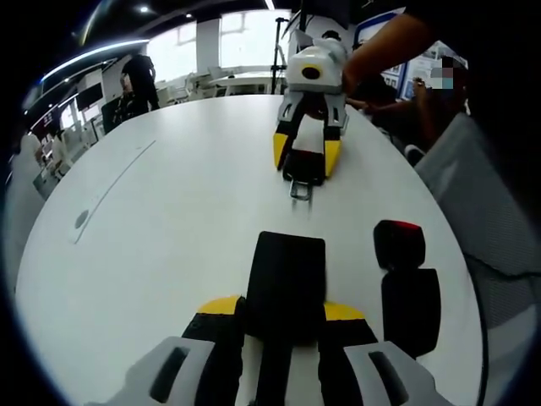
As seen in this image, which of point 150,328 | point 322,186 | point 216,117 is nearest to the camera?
point 150,328

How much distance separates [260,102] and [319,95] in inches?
14.97

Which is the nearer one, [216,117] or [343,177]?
[343,177]

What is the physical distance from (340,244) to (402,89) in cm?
265.2

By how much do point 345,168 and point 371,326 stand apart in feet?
0.700

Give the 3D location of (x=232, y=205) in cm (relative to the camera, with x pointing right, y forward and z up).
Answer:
(-5.1, 18.8, 1.1)

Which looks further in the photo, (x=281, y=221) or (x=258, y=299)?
(x=281, y=221)

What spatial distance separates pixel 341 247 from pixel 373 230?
1.89 inches

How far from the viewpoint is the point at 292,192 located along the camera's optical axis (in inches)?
7.85

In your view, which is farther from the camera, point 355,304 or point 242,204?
point 242,204

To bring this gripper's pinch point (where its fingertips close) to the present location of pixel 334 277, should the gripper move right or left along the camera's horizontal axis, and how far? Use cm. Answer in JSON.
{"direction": "right", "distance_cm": 4.3}

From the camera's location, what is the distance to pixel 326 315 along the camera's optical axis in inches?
3.27

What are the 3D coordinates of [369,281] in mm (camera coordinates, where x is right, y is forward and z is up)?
(81, 139, -58)

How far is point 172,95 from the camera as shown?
3.204 meters

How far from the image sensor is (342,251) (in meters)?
0.158

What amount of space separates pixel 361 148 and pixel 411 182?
0.117 meters

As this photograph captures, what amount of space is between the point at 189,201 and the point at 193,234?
0.163ft

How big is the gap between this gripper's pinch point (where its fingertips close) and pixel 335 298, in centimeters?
4.4

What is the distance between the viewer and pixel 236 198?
196 mm

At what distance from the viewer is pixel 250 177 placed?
223 millimetres

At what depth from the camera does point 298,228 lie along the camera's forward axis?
0.173 meters

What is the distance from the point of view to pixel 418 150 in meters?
0.576

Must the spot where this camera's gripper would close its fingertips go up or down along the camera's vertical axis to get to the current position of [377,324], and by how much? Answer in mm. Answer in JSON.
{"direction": "down", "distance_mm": 30}

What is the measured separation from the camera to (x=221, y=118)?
0.390 m

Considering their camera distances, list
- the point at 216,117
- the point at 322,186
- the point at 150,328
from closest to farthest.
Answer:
1. the point at 150,328
2. the point at 322,186
3. the point at 216,117

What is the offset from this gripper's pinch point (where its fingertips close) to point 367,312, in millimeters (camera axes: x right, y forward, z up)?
(69, 4, -21)

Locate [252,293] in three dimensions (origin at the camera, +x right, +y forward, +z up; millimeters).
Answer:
(-16, 100, -47)
